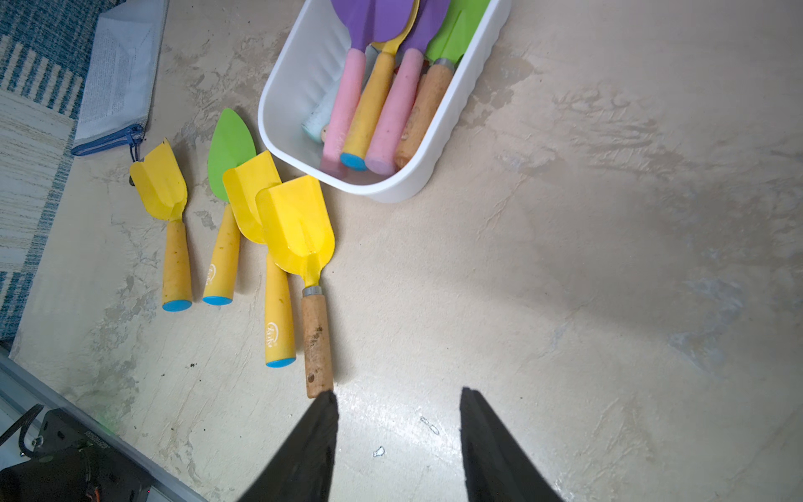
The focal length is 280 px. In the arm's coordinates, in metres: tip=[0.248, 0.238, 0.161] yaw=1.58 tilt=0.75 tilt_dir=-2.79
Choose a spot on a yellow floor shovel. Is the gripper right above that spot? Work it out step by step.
Yellow floor shovel: at (300, 225)
Going straight down, the gripper lands at: (450, 357)
Error right in the picture ≈ -0.139 m
Error up in the picture ≈ 0.110 m
Picture right, in the arm's axes = (cos(yaw), sin(yaw)) = (cos(1.58), sin(1.58)) = (-0.009, 1.000)
Picture up, in the arm's axes = (-sin(yaw), cos(yaw)) = (-1.000, -0.009)
Move = error right × picture right + error up × picture up = -0.139 × (-0.009, 1.000) + 0.110 × (-1.000, -0.009) = (-0.109, -0.140) m
Target = tip + move = (0.248, 0.238) + (-0.109, -0.140) = (0.139, 0.098) m
Distance to move = √((-0.109)² + (-0.140)²) = 0.177 m
Lined up (within 0.02 m)? 0.177 ≥ 0.02, so no
